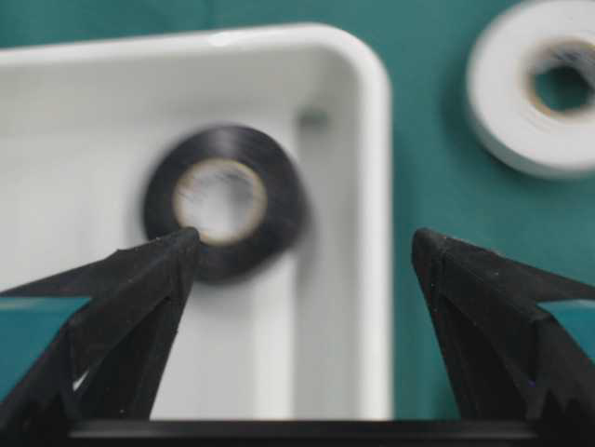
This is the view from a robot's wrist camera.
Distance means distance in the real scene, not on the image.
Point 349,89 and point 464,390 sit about 5.8 in from each other.
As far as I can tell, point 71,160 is 11.5 in from the camera.
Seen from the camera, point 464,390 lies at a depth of 5.1 in.
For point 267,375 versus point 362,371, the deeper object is point 267,375.
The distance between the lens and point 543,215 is 10.0 in.
